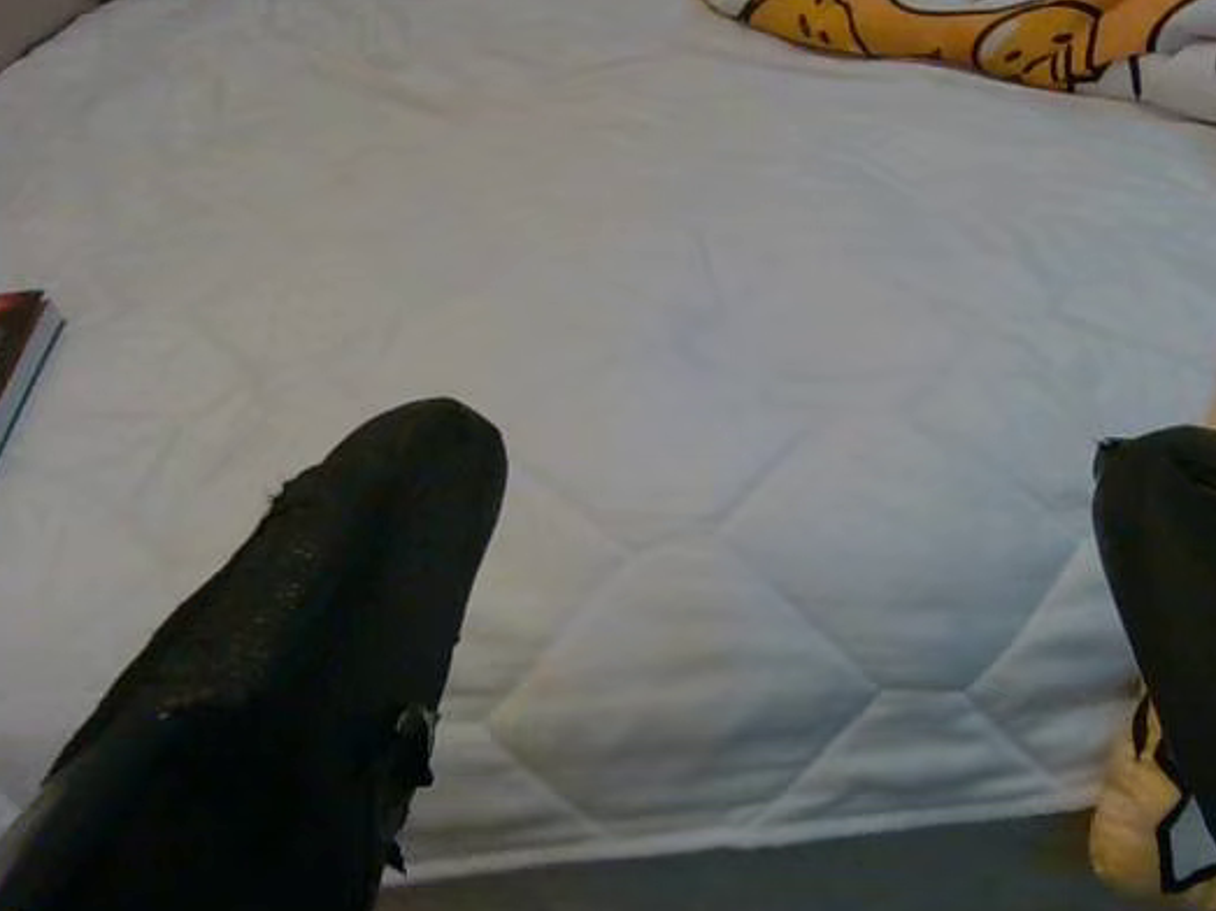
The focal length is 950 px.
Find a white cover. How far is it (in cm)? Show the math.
Pixel: (738, 410)
Endpoints: (31, 403), (1207, 403)
Span in pixels = 1207 - 31 = 1176 px
Actual span ~ 56.7 cm
Distance from the camera = focal length * actual span / span in pixels = 950 * 56.7 / 1176 = 45.8 cm
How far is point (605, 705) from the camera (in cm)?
36.5
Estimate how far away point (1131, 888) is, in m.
0.350
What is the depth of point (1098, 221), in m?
0.543
